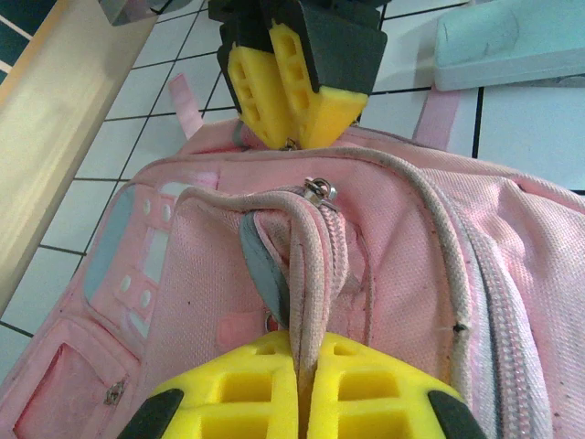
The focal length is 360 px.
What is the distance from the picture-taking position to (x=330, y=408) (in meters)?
0.06

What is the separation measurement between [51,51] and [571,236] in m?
0.63

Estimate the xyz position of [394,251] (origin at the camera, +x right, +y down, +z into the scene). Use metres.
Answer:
(0.034, 0.010, 0.118)

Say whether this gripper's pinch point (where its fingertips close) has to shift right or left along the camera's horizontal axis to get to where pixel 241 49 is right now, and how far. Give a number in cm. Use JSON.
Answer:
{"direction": "left", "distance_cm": 2.7}

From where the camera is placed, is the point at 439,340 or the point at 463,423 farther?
the point at 439,340

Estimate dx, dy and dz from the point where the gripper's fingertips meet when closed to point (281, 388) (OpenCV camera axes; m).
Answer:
(-0.003, -0.004, -0.028)

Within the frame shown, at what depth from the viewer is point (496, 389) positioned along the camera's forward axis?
0.09 m

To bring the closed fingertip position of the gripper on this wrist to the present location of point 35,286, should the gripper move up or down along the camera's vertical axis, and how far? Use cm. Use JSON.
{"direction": "down", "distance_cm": 4.5}

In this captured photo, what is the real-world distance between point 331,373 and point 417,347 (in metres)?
0.04

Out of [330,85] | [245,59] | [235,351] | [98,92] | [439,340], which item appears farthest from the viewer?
[98,92]

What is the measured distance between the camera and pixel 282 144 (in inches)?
8.14

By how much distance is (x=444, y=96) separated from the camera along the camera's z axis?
0.30 metres

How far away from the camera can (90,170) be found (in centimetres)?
49.3

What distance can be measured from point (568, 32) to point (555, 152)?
8.1cm

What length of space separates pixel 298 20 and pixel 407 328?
13.1 cm

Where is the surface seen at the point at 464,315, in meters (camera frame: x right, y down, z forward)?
(0.047, 0.025, 0.097)

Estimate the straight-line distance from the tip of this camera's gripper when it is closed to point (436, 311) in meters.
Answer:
0.04

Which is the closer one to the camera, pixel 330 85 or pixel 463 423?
pixel 463 423

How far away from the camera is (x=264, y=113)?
0.655 feet

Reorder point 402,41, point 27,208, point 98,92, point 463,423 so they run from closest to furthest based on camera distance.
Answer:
point 463,423 → point 402,41 → point 27,208 → point 98,92

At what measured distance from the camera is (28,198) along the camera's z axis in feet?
1.59

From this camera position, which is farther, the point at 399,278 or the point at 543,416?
the point at 399,278

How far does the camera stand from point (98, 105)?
1.845 ft

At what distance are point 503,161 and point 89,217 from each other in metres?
0.45

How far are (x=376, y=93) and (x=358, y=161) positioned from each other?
22.5 cm

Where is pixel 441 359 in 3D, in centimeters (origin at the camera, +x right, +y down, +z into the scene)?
(4.1, 3.8, 9.8)

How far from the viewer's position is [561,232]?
130 millimetres
